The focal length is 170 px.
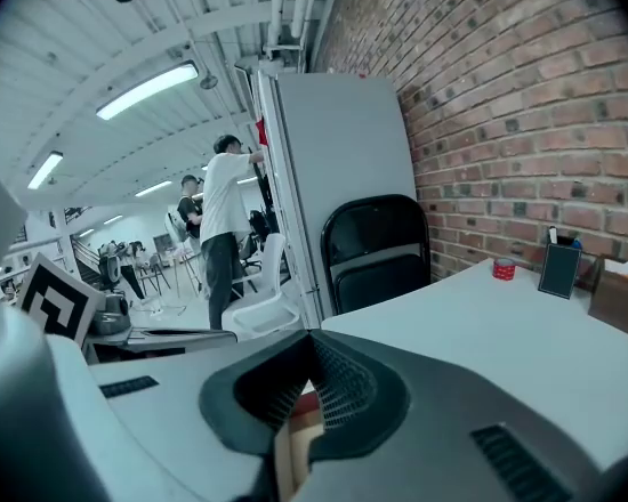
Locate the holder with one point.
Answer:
(561,267)

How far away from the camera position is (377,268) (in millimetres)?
625

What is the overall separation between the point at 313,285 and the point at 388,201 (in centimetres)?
41.1

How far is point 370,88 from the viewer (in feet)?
1.671

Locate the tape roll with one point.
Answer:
(502, 269)

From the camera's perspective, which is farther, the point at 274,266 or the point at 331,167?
the point at 274,266

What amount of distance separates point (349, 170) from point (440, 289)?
1.542ft

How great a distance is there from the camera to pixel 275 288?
98.6cm

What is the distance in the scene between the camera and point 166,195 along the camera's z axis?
3.324 m

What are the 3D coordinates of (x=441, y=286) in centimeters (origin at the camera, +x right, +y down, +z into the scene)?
(33.2, 9.7, 39.4)

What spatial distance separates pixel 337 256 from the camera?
1.904ft

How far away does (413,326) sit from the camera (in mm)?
305

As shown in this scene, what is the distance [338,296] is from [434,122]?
2.500ft

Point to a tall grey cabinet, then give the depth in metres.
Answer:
[337, 172], 0.566 metres

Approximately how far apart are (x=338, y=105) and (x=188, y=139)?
11.638 feet

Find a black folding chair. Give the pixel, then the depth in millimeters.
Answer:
[376, 250], 588 millimeters

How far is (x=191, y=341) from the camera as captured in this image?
4.82 inches

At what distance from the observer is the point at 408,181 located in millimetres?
622

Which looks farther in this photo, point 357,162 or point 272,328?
point 272,328

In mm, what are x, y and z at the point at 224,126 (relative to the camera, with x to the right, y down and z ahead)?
(-1628, -2248, 2511)

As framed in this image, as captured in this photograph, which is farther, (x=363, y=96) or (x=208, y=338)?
(x=363, y=96)
